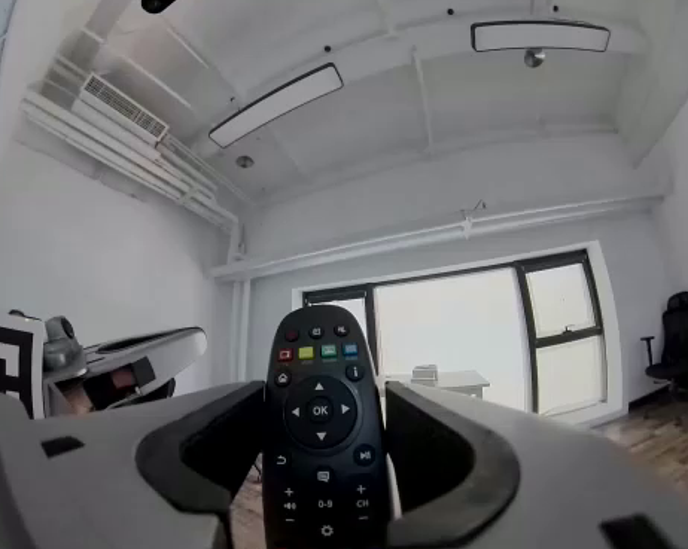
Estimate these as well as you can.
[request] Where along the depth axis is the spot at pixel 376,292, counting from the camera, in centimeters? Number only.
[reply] 269.8
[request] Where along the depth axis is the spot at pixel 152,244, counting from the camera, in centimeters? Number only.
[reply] 207.9
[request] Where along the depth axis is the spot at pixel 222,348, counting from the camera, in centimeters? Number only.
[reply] 270.0
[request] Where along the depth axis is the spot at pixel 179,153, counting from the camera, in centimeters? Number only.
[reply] 200.0
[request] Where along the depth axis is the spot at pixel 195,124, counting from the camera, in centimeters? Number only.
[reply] 190.0
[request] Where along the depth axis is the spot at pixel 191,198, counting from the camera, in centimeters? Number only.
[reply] 217.1
